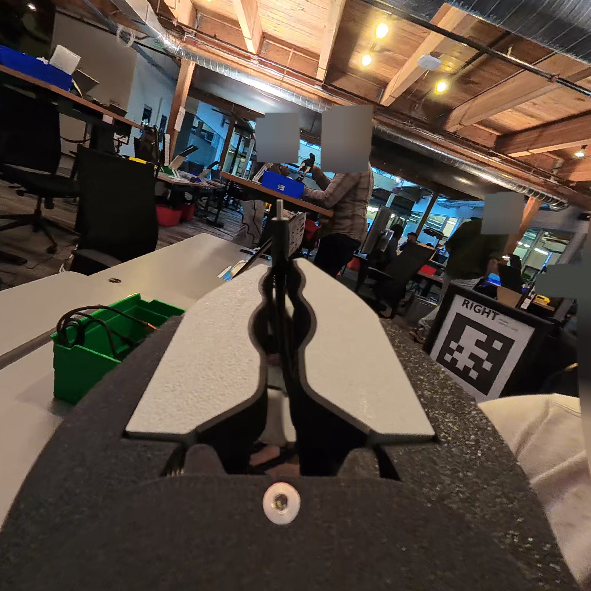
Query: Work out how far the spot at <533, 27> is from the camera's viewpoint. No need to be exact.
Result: Depth: 204 cm.
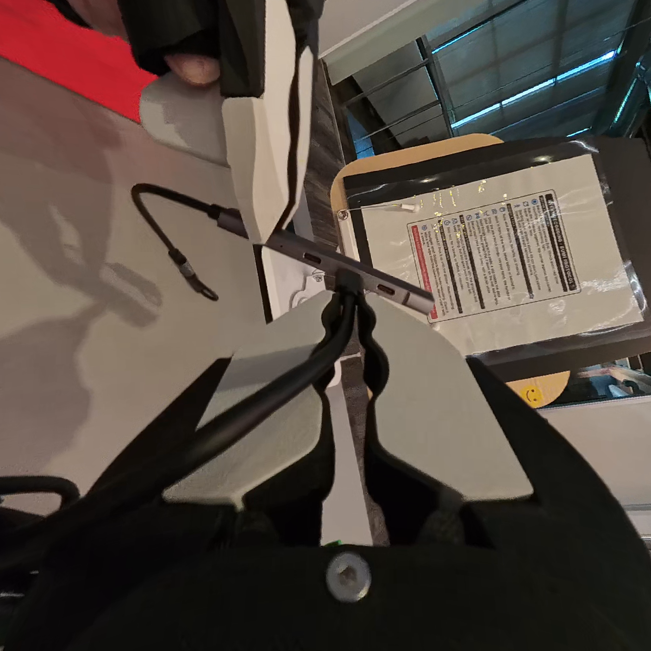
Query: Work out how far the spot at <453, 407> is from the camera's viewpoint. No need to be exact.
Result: Depth: 8 cm.
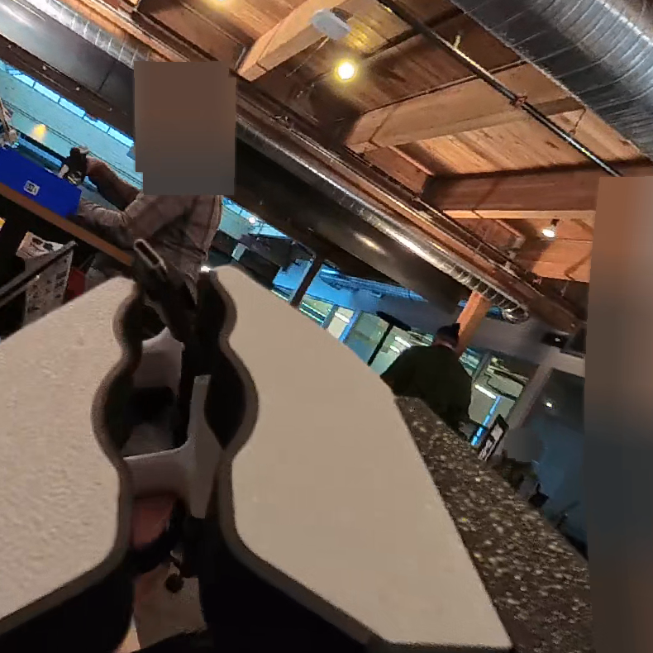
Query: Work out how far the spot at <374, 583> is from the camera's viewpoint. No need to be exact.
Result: Depth: 7 cm.
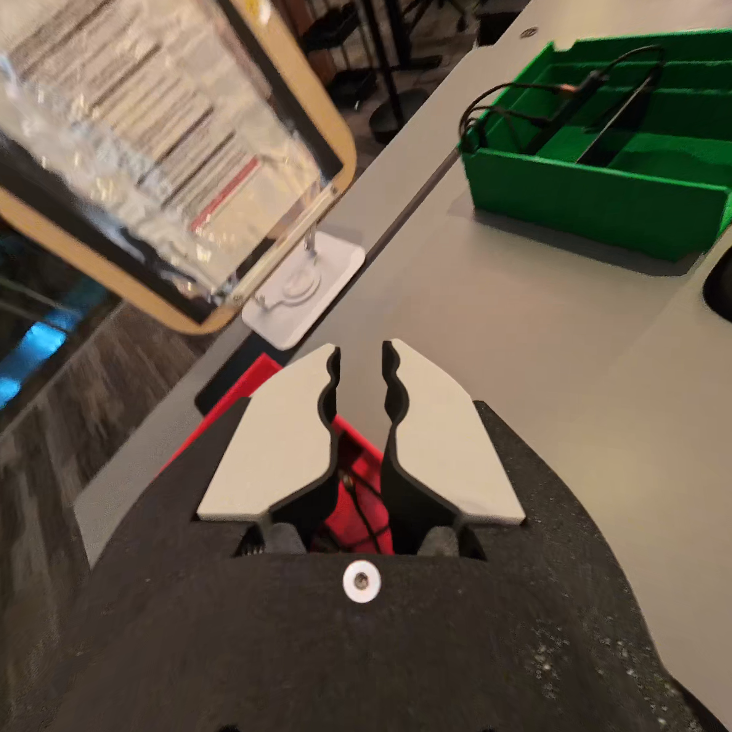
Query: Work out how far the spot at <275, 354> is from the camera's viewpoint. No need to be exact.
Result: Depth: 51 cm.
